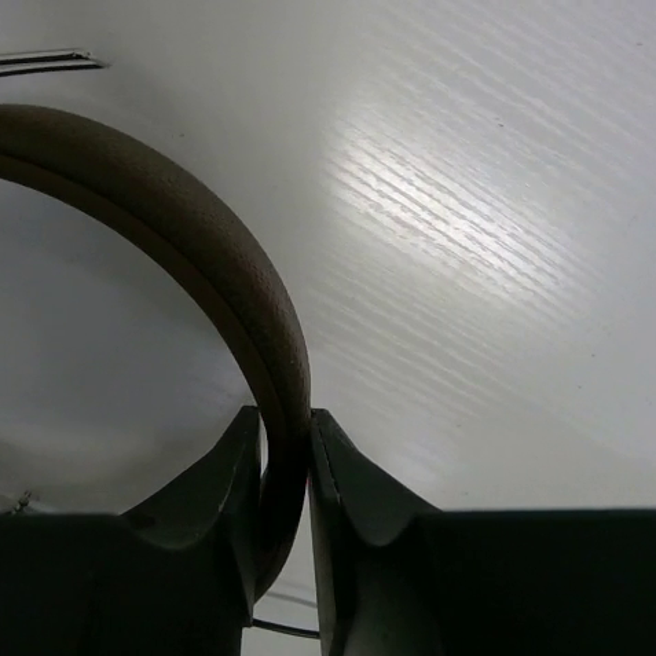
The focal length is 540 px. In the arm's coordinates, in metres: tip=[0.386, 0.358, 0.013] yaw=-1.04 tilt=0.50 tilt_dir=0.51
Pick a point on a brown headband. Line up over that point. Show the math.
Brown headband: pixel (68, 157)
Spot straight below the gripper: (283, 415)
Offset right in the picture ≈ -0.041 m
Offset up in the picture ≈ 0.068 m
Picture right, in the arm's axes = (cos(yaw), sin(yaw)) = (cos(-1.04), sin(-1.04)) = (0.506, -0.862)
Picture up, in the arm's axes = (-sin(yaw), cos(yaw)) = (0.862, 0.506)
Move = offset right × picture right + offset up × picture up = -0.041 × (0.506, -0.862) + 0.068 × (0.862, 0.506) = (0.038, 0.070) m
New position = tip + move = (0.386, 0.358) + (0.038, 0.070) = (0.424, 0.428) m
Length of the move = √(0.038² + 0.070²) = 0.080 m
Lined up before the move (within 0.02 m)? 0.080 ≥ 0.02, so no
